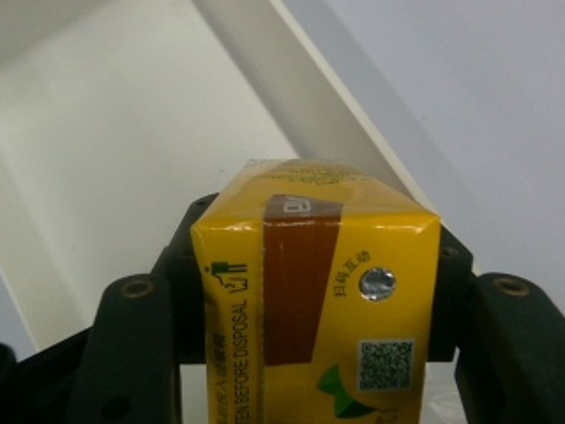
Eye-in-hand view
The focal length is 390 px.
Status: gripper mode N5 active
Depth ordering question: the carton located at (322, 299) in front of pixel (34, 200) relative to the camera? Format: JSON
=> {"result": true}
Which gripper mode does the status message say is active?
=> N5
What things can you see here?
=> yellow carton, black gripper, white tray
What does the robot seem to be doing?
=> gripping a drink carton
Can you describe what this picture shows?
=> A black gripper holds a yellow carton with a brown stripe and a QR code near a white tray on a pale surface.
